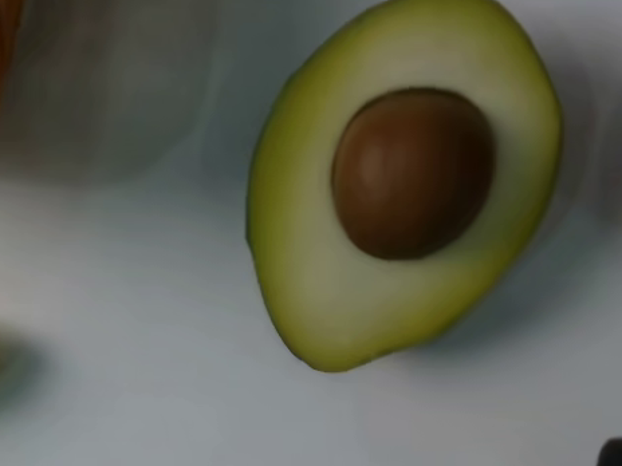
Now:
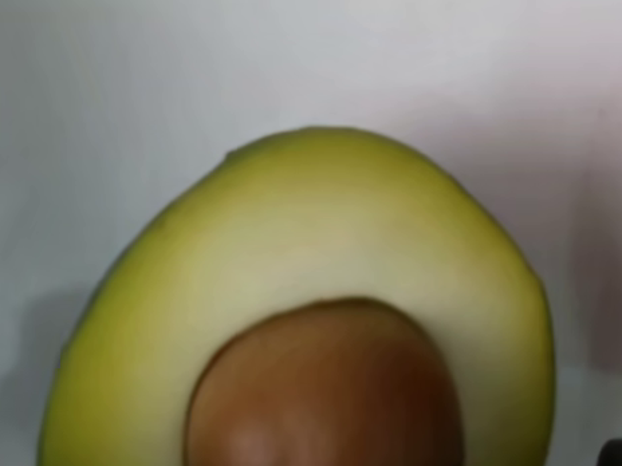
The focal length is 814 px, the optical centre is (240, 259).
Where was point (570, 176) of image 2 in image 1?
[613, 71]
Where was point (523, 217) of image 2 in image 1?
[574, 92]
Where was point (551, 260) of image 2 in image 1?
[584, 126]
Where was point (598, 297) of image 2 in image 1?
[609, 159]
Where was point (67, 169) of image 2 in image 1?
out of view
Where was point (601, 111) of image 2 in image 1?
out of view
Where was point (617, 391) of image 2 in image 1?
[604, 227]
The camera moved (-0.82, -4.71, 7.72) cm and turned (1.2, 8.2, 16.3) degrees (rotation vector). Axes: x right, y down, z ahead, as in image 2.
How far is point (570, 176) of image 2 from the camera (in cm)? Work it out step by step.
Match in image 1: (613, 71)
Lens distortion: small
Corrected for the turn = (613, 71) rotated by (-1.2, -8.2, -16.3) degrees = (419, 21)
Shift in y = 21 - 176 = -155 px
Pixels from centre = 21 - 259 = -238 px
Depth = (focal length * move down - pixels from centre * move ahead) / shift = (814 * (-4.71) - (-238) * 7.72) / (-155) = (-3833.94 - (-1837.36)) / (-155) = -1996.58 / (-155) = 12.9 cm
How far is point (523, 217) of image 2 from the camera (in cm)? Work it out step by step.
Match in image 1: (574, 92)
Lens distortion: small
Corrected for the turn = (574, 92) rotated by (-1.2, -8.2, -16.3) degrees = (391, 49)
Shift in y = 49 - 217 = -168 px
Pixels from centre = 49 - 259 = -210 px
Depth = (focal length * move down - pixels from centre * move ahead) / shift = (814 * (-4.71) - (-210) * 7.72) / (-168) = (-3833.94 - (-1621.2)) / (-168) = -2212.74 / (-168) = 13.2 cm
